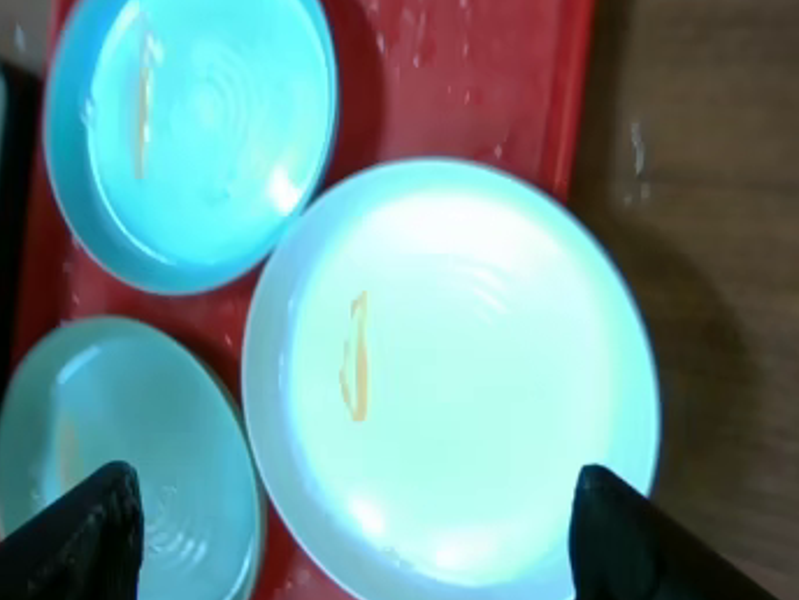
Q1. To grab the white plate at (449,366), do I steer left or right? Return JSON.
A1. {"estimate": "right"}

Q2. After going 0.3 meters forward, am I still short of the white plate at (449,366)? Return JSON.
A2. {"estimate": false}

